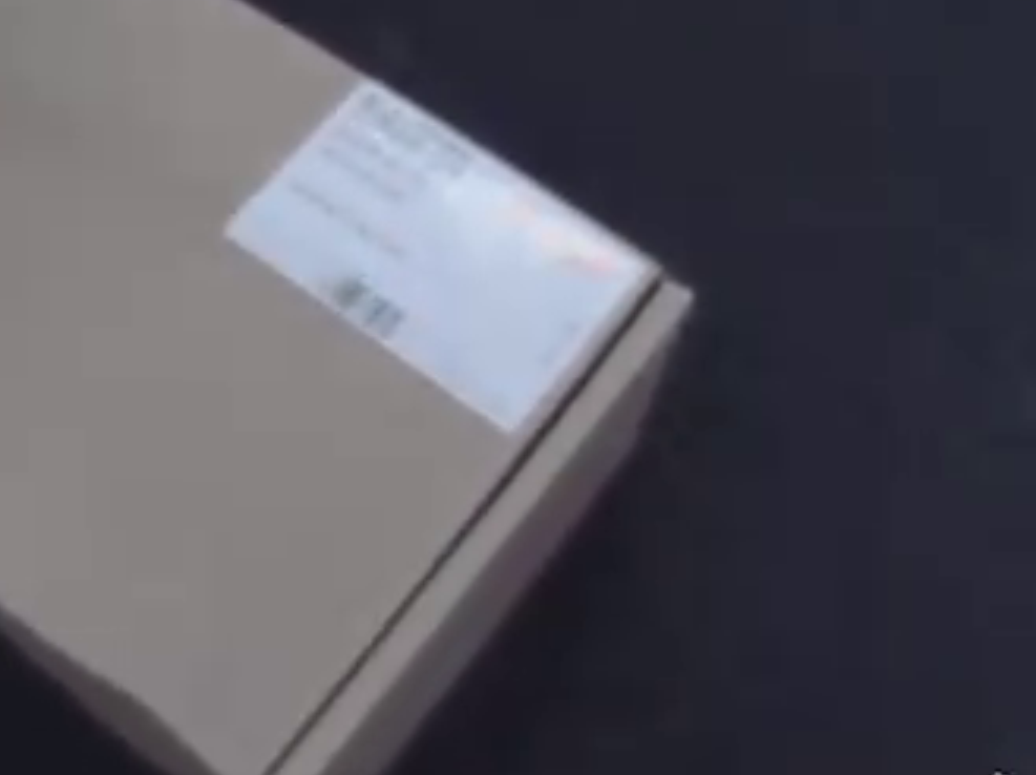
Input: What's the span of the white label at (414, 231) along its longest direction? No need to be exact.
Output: 68 mm.
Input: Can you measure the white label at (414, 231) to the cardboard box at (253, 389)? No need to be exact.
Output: Approximately 44 mm.
